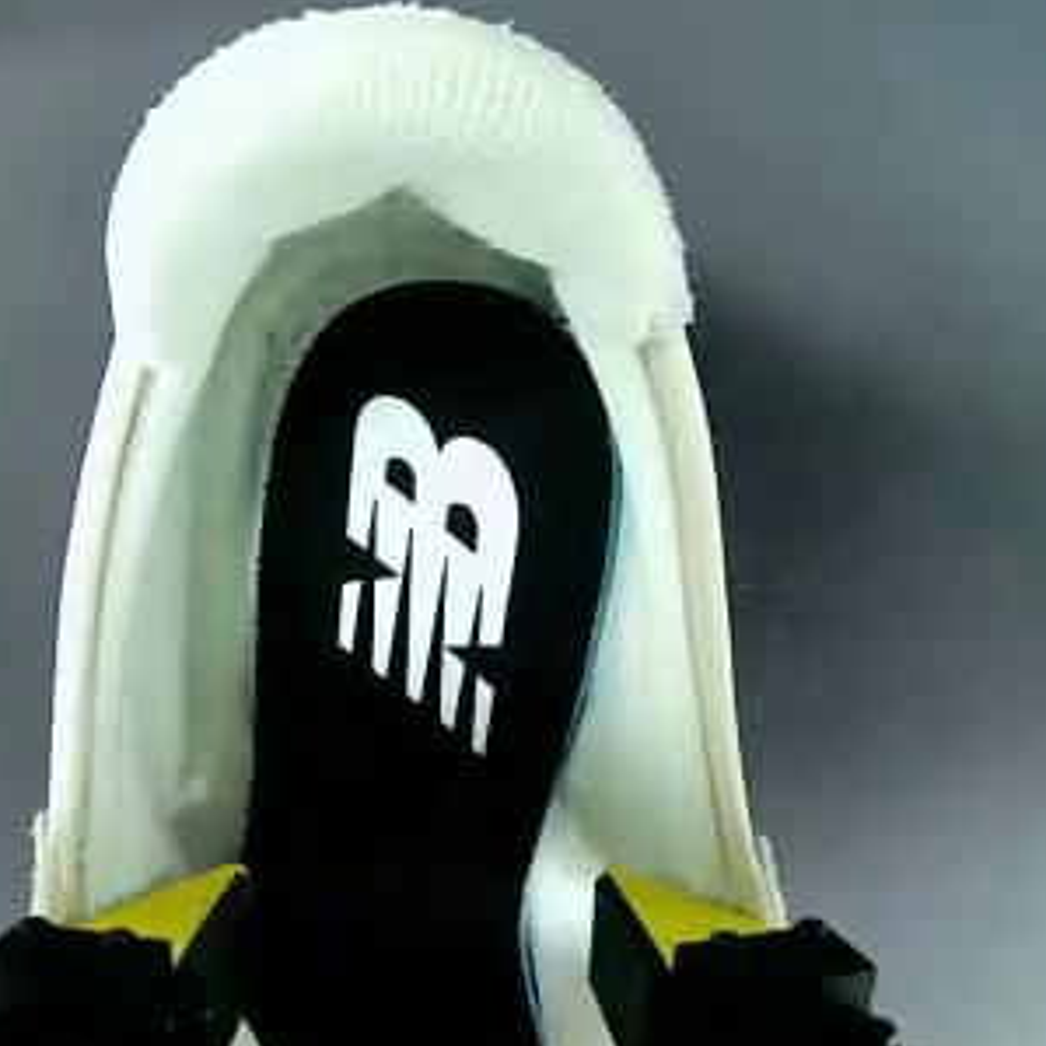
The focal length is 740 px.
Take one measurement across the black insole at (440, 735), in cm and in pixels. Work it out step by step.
Real span ≈ 5.4 cm
Edges: (256, 713), (566, 750)
Span in the image = sqrt((566 - 256)^2 + (750 - 713)^2) = 312 px
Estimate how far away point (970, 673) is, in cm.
17.7
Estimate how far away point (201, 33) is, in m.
0.130
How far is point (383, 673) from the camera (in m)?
0.125
